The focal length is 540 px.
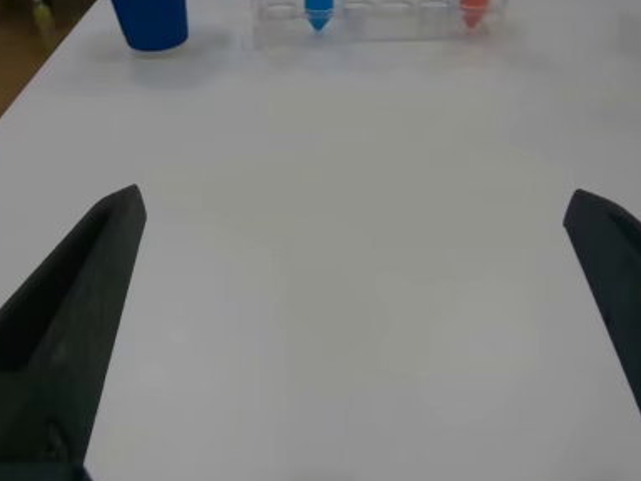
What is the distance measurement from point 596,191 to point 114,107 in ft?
1.192

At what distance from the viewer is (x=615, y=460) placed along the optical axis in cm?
22.5

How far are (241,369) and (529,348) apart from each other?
140mm

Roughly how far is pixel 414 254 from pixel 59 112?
30.7 cm

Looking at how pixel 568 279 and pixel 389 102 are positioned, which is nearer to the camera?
pixel 568 279

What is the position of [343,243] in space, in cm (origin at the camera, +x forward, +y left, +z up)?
(31.8, -1.3, -0.1)

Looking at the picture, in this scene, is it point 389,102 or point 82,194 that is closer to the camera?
point 82,194

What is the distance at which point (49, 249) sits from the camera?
315 millimetres

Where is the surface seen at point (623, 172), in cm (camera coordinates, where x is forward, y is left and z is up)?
(36.5, -20.5, 4.6)

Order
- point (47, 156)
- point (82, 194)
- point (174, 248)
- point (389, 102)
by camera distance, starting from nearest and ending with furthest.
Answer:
1. point (174, 248)
2. point (82, 194)
3. point (47, 156)
4. point (389, 102)

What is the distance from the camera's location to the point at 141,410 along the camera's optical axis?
0.242 m

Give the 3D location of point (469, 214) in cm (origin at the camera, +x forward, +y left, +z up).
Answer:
(33.5, -9.2, 1.6)

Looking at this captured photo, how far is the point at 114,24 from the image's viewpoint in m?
0.549

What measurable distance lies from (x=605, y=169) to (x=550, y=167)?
0.121 feet

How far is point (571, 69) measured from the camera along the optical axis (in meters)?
0.475

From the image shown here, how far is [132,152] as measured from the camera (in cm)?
38.5

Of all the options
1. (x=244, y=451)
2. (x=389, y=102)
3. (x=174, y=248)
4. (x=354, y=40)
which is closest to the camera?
(x=244, y=451)

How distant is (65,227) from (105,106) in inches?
5.77

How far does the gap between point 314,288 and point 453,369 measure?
0.083m

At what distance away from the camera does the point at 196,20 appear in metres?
0.552

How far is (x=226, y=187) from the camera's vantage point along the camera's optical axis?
35.6 centimetres

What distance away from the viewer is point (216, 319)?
0.278 metres

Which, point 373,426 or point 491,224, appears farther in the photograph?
point 491,224
